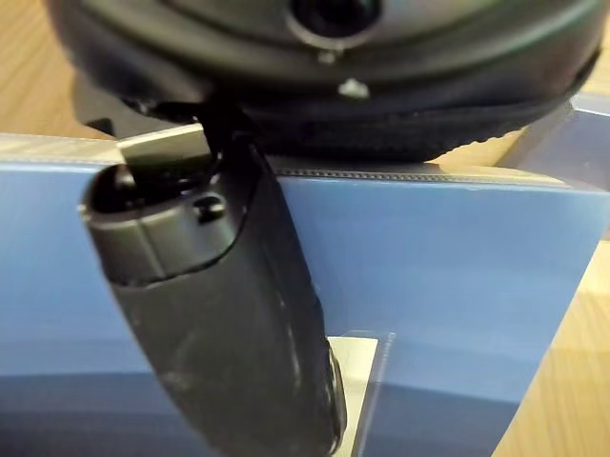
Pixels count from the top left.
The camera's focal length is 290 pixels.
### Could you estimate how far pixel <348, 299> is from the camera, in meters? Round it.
0.09 m

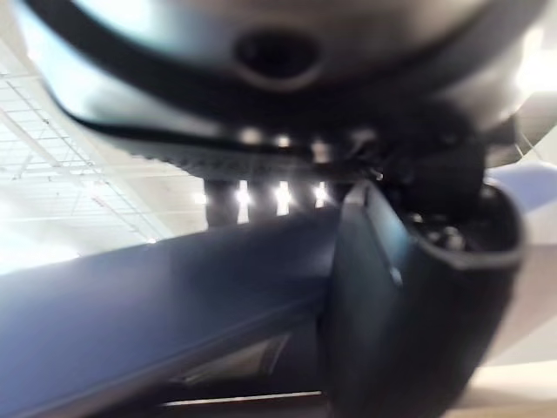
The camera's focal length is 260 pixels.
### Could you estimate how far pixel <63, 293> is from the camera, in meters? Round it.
0.07 m

